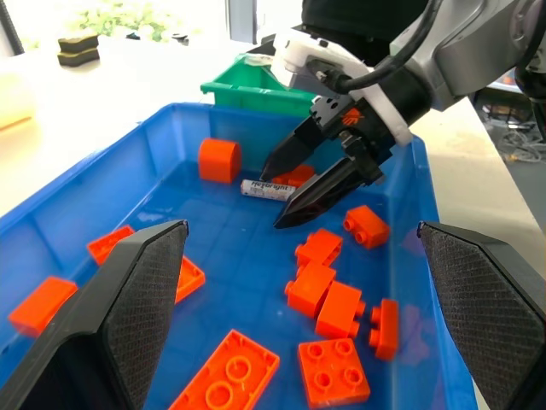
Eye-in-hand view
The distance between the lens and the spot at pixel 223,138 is 32.0 centimetres.
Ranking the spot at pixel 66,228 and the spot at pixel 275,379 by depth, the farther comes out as the spot at pixel 66,228.
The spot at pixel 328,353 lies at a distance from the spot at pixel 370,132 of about 13.8 centimetres.
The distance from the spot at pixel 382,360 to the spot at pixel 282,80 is 17.2 centimetres.
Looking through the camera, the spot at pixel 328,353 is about 17.8 centimetres away.
